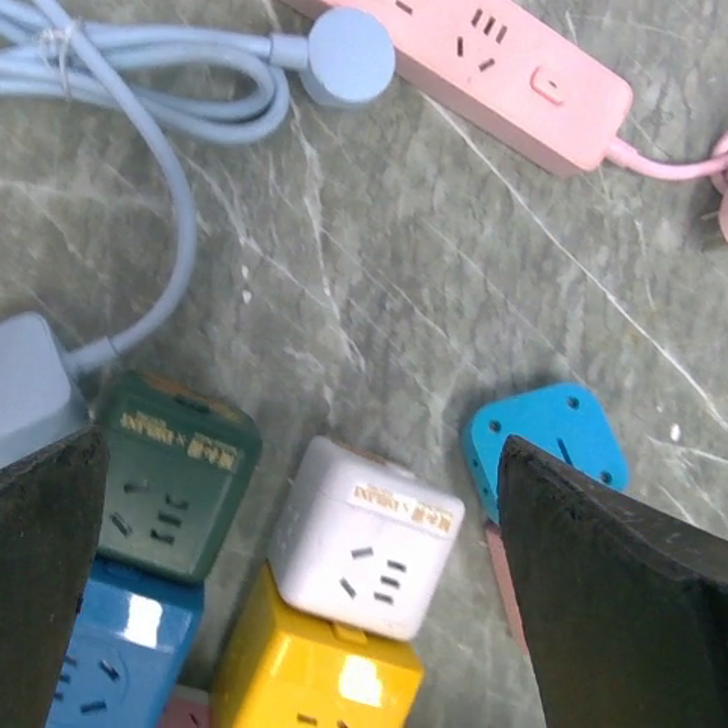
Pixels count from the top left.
side-to-side offset of the white cube located at column 369, row 524 from fingertips
(a) left: 2.0 cm
(b) right: 2.0 cm
(b)
side-to-side offset of the white power strip located at column 11, row 405 from fingertips
(a) left: 10.6 cm
(b) right: 10.6 cm
(a)
How far am I from the yellow cube located at column 310, row 674, measured at the fingertips?
(a) 7.8 cm
(b) 11.5 cm
(b)
